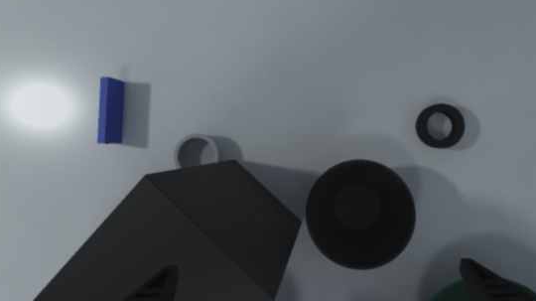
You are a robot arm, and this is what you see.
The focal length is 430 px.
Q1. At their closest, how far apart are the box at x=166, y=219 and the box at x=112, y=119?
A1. 12cm

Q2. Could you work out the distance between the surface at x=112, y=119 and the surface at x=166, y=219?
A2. 28cm

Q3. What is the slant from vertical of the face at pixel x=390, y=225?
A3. 29°

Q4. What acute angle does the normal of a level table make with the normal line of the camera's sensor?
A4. 8°

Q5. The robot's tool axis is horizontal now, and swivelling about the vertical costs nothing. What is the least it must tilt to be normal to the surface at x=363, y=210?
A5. 90°

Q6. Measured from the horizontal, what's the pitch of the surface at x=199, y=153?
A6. 0°

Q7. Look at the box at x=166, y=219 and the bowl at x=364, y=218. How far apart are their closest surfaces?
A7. 1cm

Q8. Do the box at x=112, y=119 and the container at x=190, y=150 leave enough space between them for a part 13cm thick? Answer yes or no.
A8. no

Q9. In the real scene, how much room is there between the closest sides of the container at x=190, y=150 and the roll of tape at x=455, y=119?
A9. 23cm

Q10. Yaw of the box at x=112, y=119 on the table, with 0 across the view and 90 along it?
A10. 88°

